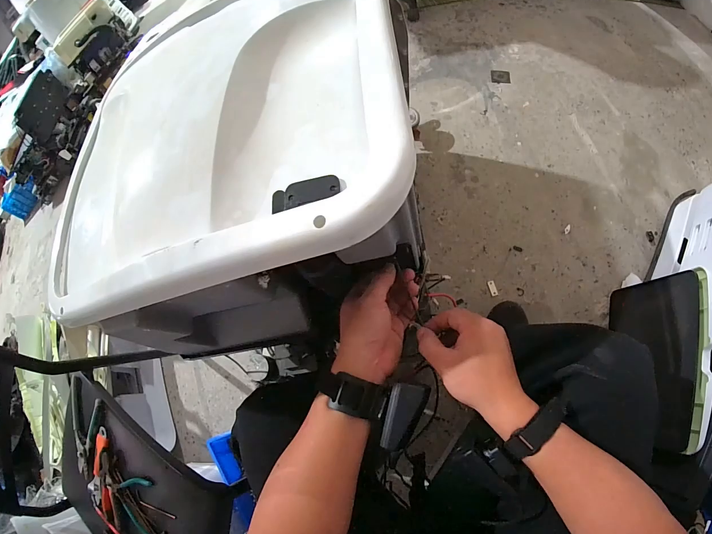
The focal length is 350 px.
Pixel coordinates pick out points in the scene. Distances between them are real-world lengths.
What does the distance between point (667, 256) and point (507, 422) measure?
2.526 feet

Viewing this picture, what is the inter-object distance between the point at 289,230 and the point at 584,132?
102.9 centimetres

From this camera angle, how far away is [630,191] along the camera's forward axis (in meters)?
0.760

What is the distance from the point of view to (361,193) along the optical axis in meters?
0.204

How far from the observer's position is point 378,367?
32.3 centimetres

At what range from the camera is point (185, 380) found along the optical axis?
0.916 m

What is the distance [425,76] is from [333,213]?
1.026m

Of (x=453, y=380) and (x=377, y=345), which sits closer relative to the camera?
(x=453, y=380)

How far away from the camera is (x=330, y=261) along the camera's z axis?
13.16 inches

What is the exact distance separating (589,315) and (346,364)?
702 millimetres

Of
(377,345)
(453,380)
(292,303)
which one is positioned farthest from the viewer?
(292,303)

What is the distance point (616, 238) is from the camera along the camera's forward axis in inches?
29.05

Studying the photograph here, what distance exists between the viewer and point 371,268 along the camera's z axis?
1.297 ft

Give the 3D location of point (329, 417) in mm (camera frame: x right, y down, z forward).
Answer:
(-29, 132, 296)

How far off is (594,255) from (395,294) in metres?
0.658

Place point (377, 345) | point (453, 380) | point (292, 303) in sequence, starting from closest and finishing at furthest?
point (453, 380) → point (377, 345) → point (292, 303)

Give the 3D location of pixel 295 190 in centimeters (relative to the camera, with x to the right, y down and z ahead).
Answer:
(-4.4, -5.3, 24.3)

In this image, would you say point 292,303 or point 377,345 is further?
point 292,303

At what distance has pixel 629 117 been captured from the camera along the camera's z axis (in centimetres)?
81.9

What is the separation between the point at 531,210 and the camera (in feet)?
2.683

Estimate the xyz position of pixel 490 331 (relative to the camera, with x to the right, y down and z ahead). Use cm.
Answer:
(11.8, 5.8, 29.2)

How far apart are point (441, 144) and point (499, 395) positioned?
81.4 cm
